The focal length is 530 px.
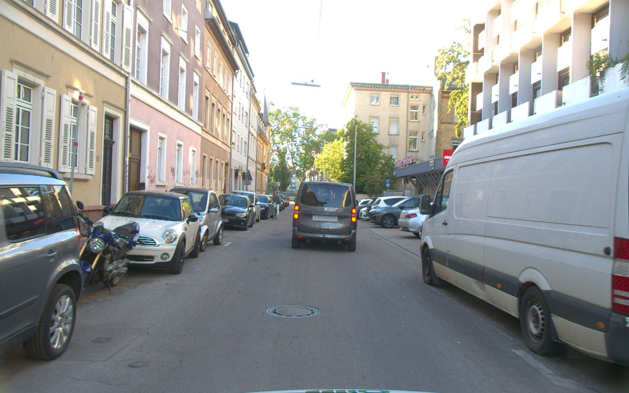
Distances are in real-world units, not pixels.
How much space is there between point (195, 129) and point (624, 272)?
26050 mm

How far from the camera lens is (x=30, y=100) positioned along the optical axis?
38.7ft

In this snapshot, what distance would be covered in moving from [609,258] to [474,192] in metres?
3.29

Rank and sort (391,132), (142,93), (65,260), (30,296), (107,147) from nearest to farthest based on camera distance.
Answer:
(30,296)
(65,260)
(107,147)
(142,93)
(391,132)

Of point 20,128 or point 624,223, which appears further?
point 20,128

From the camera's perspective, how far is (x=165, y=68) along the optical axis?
2268cm

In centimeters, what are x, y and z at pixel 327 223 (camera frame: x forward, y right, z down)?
(1442, 20, 80)

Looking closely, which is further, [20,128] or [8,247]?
[20,128]

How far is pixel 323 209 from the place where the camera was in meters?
14.4

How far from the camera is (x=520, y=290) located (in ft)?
19.7

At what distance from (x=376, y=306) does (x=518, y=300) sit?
1.95 meters

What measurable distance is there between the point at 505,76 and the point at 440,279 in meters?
39.0

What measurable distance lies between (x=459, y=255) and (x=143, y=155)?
49.4 ft

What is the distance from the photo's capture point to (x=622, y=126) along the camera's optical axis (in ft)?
14.6

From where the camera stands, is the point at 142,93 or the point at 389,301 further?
the point at 142,93

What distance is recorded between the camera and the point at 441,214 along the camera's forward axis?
30.3 feet

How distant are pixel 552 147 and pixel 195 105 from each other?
25.4 m

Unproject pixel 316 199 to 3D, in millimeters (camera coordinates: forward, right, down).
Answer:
(14455, -88, 163)

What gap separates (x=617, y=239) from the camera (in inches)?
170

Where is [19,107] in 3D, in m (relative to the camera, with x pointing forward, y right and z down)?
(11.17, -6.34, -1.73)

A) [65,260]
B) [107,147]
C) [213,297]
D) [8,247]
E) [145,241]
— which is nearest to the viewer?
[8,247]

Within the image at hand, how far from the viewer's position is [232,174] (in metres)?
43.9

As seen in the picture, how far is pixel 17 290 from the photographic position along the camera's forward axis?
3.85 meters
